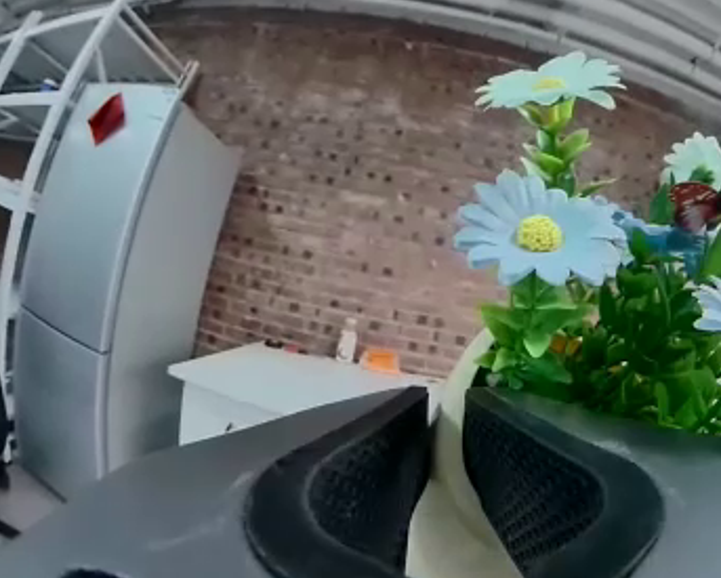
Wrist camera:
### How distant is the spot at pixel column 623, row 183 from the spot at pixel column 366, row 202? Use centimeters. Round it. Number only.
129

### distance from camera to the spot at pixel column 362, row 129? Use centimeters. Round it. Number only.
138

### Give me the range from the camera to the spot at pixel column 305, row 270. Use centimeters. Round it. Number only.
141

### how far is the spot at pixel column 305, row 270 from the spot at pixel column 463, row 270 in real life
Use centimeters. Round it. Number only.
68

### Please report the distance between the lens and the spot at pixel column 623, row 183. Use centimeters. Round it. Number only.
118

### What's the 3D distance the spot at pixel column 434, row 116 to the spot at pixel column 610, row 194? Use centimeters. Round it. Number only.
97

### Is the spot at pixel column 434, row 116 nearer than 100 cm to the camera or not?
Nope

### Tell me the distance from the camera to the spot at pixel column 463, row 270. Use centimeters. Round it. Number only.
131

